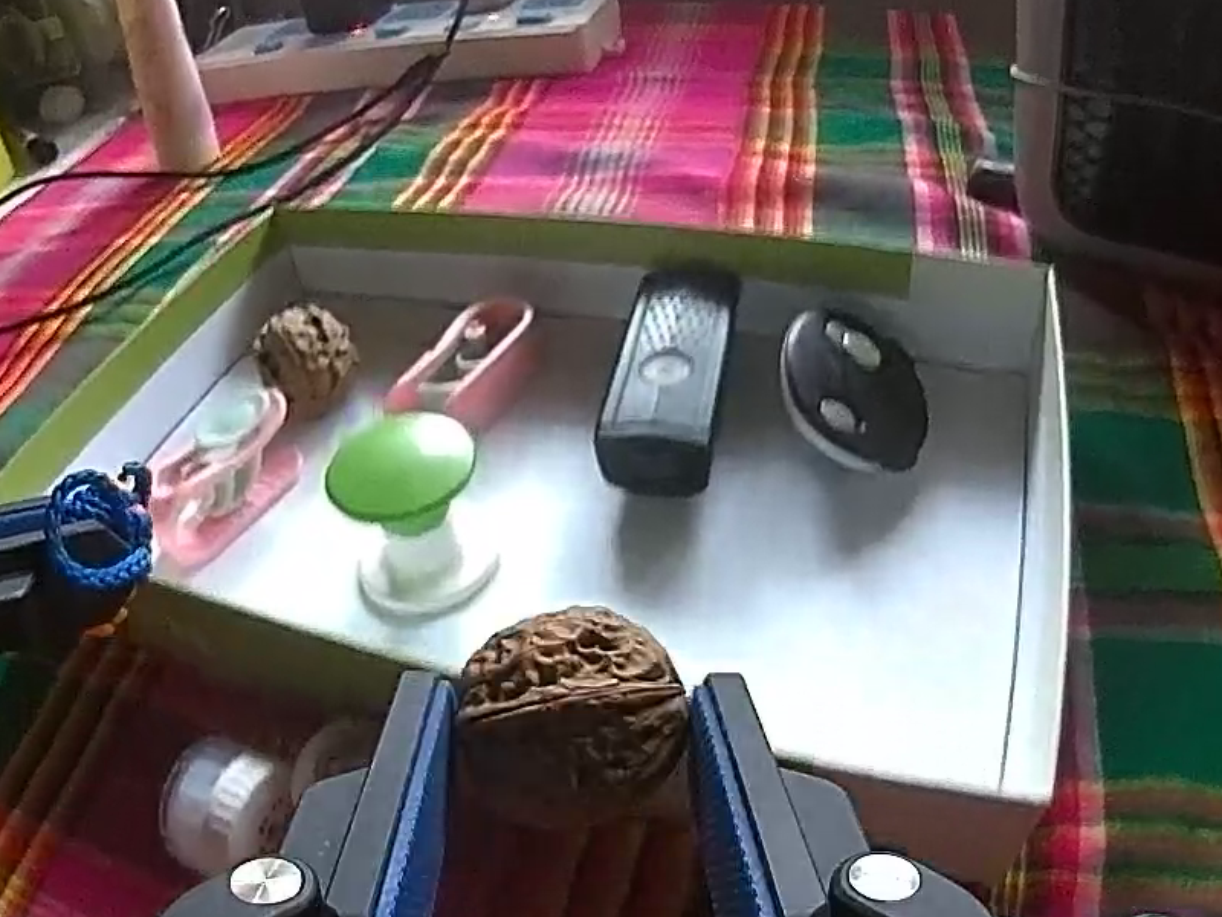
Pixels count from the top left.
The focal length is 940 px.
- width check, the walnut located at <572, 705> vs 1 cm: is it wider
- Yes.
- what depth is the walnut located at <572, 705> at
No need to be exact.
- Around 11 cm.
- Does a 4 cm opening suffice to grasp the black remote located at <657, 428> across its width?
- Yes.
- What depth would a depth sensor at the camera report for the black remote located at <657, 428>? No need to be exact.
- Around 21 cm.
